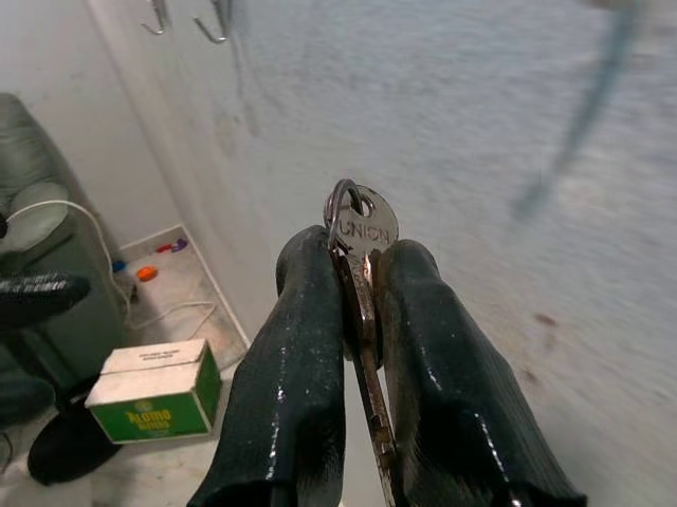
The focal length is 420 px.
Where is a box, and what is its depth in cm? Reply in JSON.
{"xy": [157, 394], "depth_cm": 94.7}
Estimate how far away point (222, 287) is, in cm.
120.2
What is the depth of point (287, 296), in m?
0.075
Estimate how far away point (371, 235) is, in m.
0.109
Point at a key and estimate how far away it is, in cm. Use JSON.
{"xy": [362, 226], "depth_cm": 10.8}
